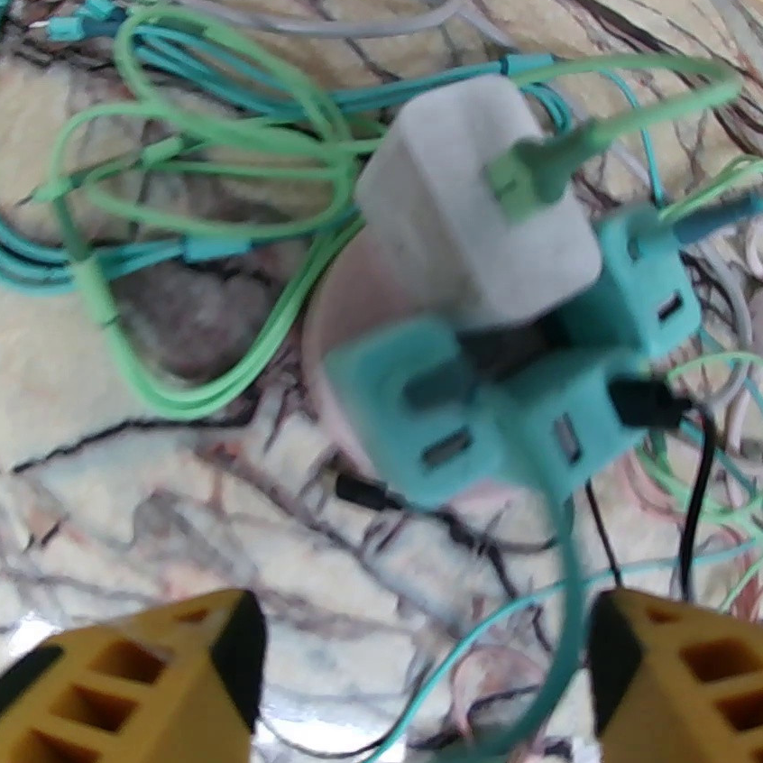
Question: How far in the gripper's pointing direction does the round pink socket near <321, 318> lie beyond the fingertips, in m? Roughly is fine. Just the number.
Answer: 0.10

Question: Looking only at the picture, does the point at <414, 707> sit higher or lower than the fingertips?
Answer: lower

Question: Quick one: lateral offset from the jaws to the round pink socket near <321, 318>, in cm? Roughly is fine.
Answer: 2 left

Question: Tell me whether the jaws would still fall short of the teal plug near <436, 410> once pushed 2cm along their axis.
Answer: yes

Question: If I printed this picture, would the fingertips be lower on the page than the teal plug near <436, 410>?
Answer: yes

